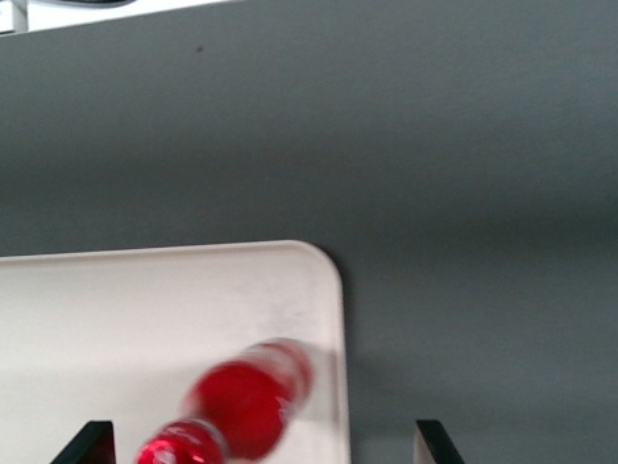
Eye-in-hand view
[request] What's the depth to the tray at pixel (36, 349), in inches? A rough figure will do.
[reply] 14 inches.
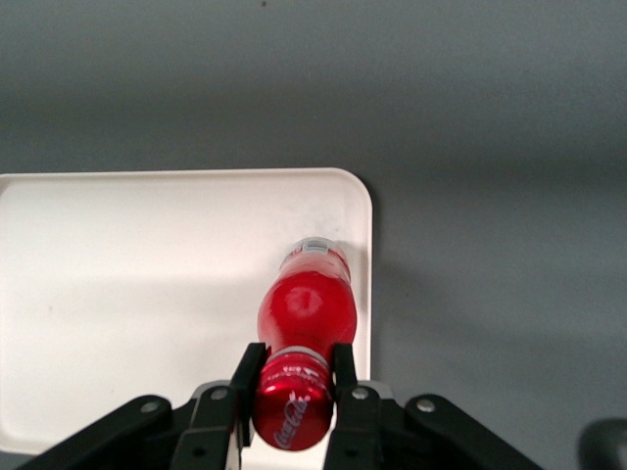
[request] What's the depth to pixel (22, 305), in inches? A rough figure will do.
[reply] 14 inches.
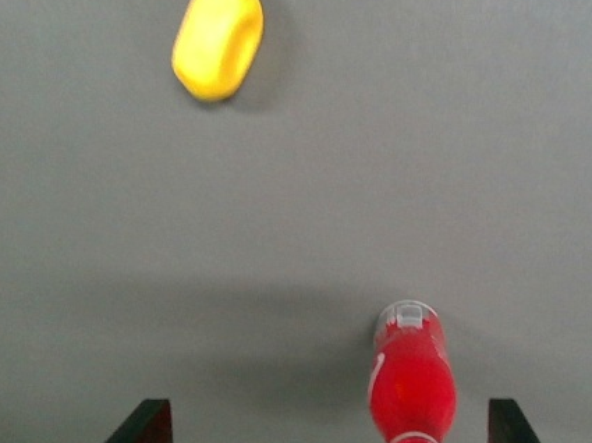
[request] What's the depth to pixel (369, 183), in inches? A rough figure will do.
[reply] 15 inches.
